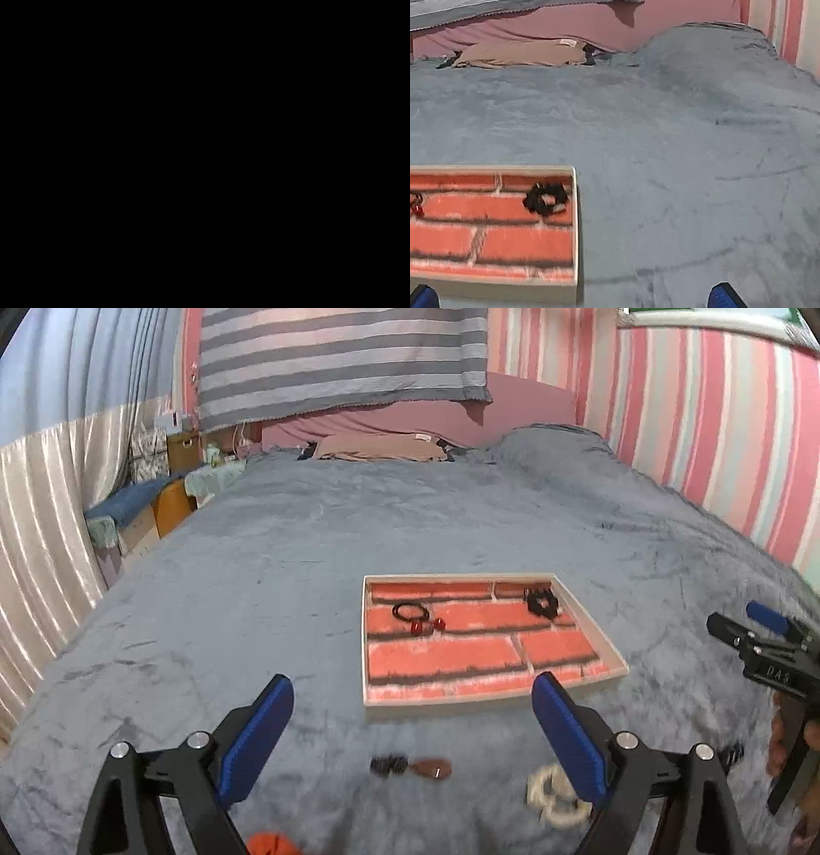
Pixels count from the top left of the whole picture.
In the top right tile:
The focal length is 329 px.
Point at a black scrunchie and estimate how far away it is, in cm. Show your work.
Location: (547, 199)
Edges: (523, 199), (568, 199)
Apparent span = 568 - 523 = 45 px
True span ≈ 6.4 cm
Distance from the camera = focal length · true span / apparent span = 329 · 6.4 / 45 = 46.8 cm
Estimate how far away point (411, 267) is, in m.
0.351
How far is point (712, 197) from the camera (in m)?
0.494
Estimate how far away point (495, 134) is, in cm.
70.8
